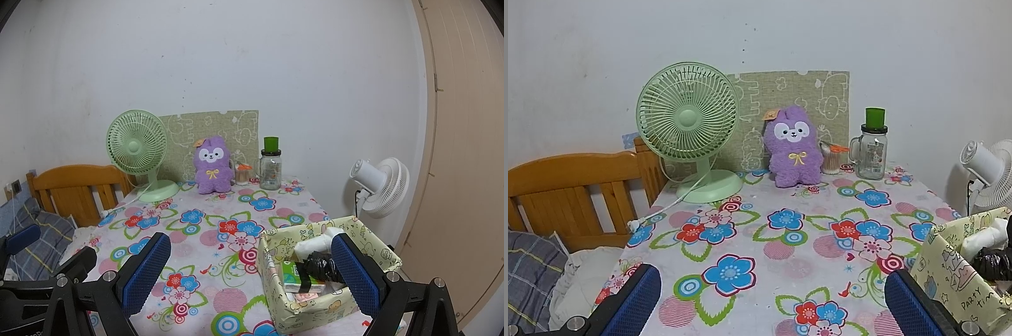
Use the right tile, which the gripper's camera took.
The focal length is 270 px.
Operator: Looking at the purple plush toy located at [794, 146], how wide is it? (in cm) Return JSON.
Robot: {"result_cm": 12.4}
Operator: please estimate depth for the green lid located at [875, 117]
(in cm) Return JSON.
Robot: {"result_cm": 63.3}
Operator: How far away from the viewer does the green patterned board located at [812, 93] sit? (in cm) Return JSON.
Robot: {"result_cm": 73.0}
